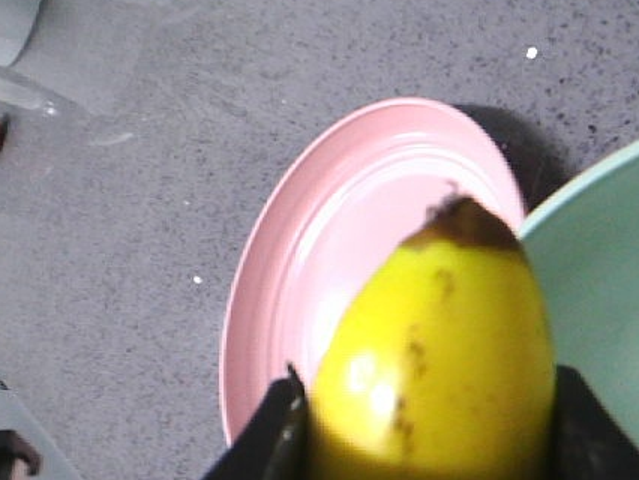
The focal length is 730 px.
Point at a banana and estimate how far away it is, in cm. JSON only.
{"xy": [428, 435], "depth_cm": 8.6}
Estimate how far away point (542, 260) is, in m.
0.186
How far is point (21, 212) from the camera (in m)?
0.814
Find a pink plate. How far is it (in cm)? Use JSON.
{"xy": [362, 188], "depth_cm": 36.6}
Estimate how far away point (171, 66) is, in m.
0.619
